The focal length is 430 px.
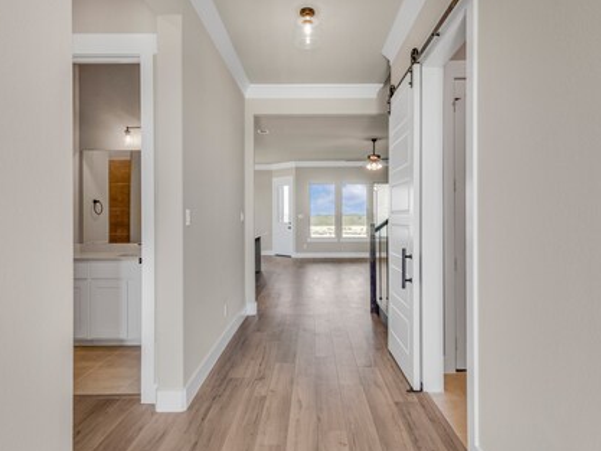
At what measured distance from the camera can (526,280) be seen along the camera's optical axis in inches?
58.2

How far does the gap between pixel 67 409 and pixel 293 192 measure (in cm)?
1090

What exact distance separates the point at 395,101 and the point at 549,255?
8.04 ft

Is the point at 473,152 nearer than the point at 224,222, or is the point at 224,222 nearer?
the point at 473,152

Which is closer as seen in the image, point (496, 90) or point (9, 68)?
point (9, 68)

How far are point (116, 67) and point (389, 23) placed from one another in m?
2.69

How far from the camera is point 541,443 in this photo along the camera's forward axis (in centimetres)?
140

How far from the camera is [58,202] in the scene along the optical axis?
4.57 ft

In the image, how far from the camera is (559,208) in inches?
50.2

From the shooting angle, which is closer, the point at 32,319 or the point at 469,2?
the point at 32,319

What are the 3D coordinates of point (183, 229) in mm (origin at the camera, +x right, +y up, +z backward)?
(-726, -28, -2732)

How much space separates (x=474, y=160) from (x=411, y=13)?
1.68 metres

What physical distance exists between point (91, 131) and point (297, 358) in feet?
10.7

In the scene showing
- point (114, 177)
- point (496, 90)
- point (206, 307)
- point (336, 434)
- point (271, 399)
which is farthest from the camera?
point (114, 177)

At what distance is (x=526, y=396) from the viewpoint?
4.88 feet

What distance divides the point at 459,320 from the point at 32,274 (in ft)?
9.58

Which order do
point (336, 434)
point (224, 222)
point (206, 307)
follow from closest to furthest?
point (336, 434)
point (206, 307)
point (224, 222)

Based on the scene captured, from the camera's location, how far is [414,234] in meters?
2.91

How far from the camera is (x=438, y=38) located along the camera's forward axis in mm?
2422

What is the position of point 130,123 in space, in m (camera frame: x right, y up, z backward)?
(-1.84, 1.11, -4.76)

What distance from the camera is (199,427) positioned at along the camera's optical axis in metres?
2.48

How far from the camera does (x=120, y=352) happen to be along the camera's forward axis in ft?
12.8

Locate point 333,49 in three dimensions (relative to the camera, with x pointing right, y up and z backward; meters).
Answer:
(0.31, 1.60, -3.93)
